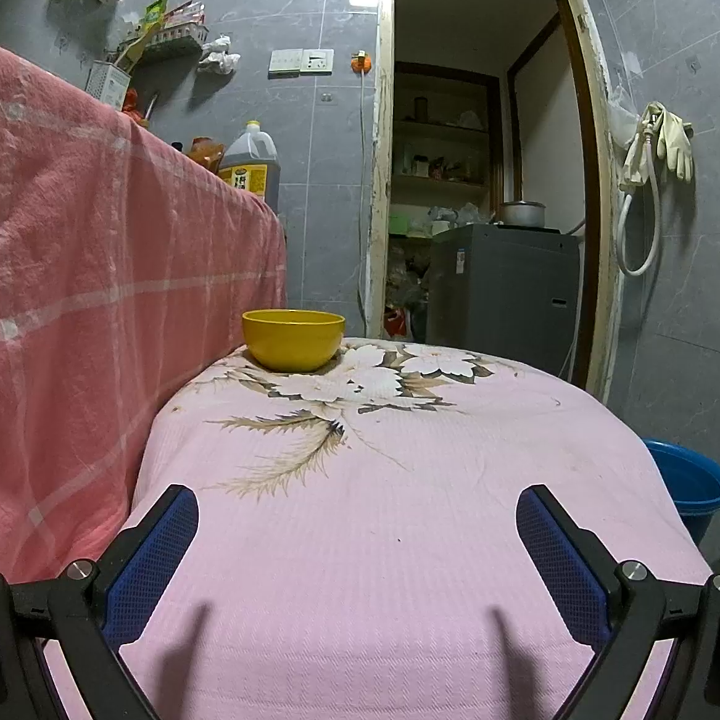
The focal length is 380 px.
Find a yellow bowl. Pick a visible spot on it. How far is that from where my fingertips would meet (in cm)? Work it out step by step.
Where the fingertips would meet: at (352, 479), depth ≈ 13.1 cm
Yellow bowl: at (287, 341), depth ≈ 44.3 cm
Ahead = object depth - fingertip depth = 44.3 - 13.1 = 31.2 cm
Right of the fingertips ≈ -7.7 cm
Down from the fingertips ≈ -8.1 cm
Total distance = √(ahead² + right² + down²) = √(31.2² + (-7.7)² + (-8.1)²) = 33.1 cm
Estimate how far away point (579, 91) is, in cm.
83.4
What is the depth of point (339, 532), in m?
0.176
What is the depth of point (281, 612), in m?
0.123
